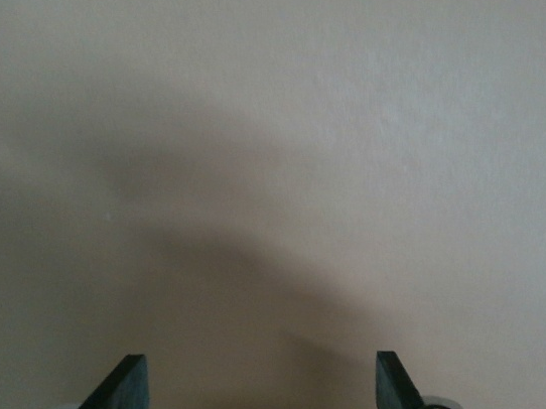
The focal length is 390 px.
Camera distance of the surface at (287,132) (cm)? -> 21.9
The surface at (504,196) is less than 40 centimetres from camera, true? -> Yes.
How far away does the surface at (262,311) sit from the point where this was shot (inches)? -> 9.6
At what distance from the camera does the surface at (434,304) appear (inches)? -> 9.4
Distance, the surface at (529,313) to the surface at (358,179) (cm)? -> 14.2
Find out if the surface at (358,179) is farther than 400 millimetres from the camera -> No.
